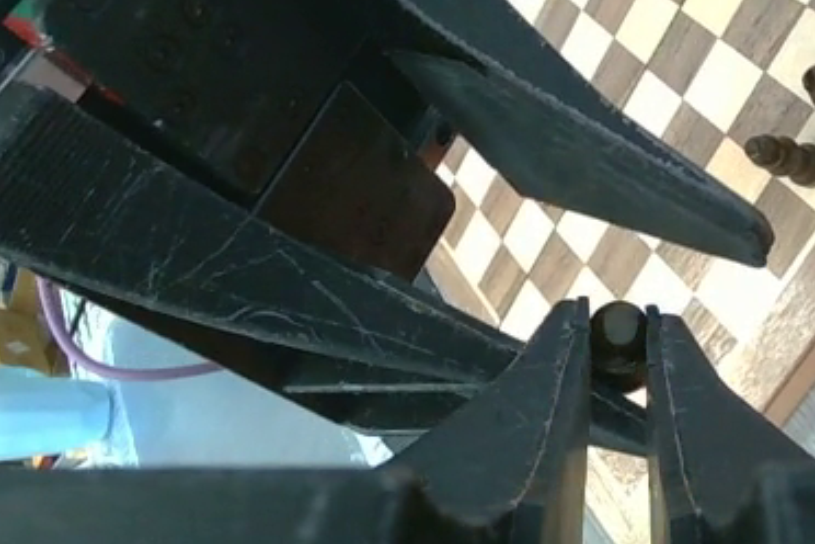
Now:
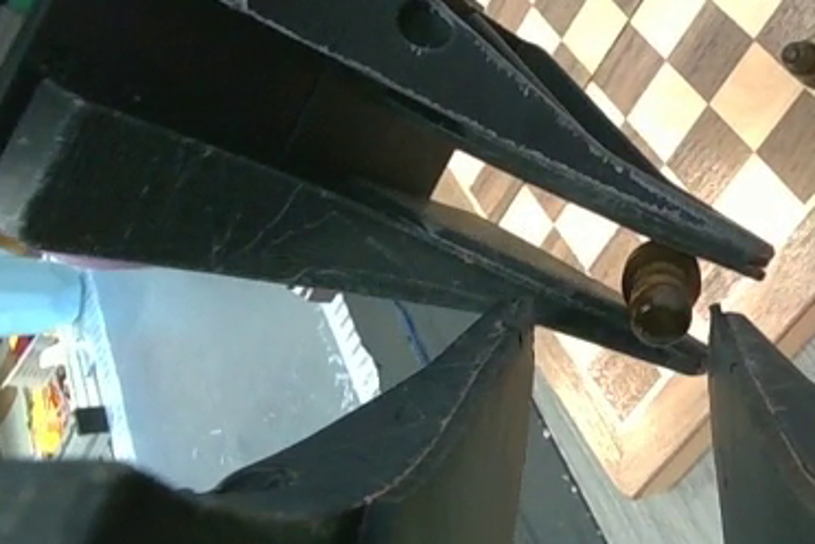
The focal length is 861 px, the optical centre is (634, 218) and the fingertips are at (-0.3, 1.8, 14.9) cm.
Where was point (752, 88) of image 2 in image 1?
[726, 178]
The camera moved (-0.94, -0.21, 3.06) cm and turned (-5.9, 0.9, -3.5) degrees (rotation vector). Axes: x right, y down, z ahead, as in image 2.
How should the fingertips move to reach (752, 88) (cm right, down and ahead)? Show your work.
Same point in image 1: (726, 178)
Lens distortion: small
Without the rotation = (726, 178) rotated by (5.9, -0.9, 3.5) degrees = (718, 94)
Disparity in x = 718 − 752 = -34 px
Pixels from centre = 718 − 634 = 84 px
Depth = (focal length × move right − pixels from centre × move ahead) ÷ disparity = (861 × (-0.94) − 84 × 3.06) ÷ (-34) = (-809.34 − 257.04) ÷ (-34) = -1066.38 ÷ (-34) = 31.4 cm
Right of the camera = (x − centre x) × depth ÷ focal length = (752 − 634) × 31.4 ÷ 861 = 4.3 cm
Down from the camera = (y − centre y) × depth ÷ focal length = (88 − 218) × 31.4 ÷ 861 = -4.7 cm
Offset = (right, down, depth) − fingertips = (4.3, -4.7, 31.4) − (-0.3, 1.8, 14.9) = (4.6, -6.5, 16.5) cm
Would closing now pinch that exact spot? no
